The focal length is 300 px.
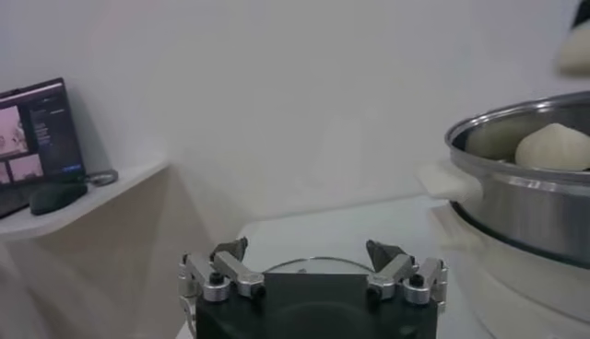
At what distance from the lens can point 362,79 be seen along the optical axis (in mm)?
668

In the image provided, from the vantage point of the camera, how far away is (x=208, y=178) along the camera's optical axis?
0.80 meters

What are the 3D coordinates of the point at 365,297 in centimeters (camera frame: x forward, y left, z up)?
(14.5, -3.3, -6.1)

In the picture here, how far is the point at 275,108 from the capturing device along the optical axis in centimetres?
71.8

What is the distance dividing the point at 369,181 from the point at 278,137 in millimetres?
241

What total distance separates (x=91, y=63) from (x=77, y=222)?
489mm

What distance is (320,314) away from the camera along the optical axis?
0.13 metres

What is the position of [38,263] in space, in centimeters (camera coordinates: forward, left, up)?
(102.0, 87.8, -31.3)

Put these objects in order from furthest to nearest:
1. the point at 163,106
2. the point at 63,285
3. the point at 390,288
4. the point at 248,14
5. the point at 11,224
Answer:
the point at 63,285 > the point at 163,106 > the point at 248,14 > the point at 11,224 > the point at 390,288

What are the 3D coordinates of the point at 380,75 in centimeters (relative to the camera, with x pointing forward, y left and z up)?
(66.0, -18.3, 20.7)

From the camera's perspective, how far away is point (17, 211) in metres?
0.61

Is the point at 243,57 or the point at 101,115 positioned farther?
the point at 101,115

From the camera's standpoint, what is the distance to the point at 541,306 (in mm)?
254

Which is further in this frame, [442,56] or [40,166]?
[40,166]

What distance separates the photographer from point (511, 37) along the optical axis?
1.976ft

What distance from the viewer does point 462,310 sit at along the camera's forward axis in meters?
0.38

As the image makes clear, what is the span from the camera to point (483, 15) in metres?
0.60

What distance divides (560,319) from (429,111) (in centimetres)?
49.5

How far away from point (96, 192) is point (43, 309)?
2.684 feet

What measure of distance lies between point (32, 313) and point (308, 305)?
1399 mm

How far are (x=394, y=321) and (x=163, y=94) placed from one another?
77.9 centimetres

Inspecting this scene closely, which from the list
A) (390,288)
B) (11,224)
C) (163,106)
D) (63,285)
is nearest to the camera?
(390,288)

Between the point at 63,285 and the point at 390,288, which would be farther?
the point at 63,285
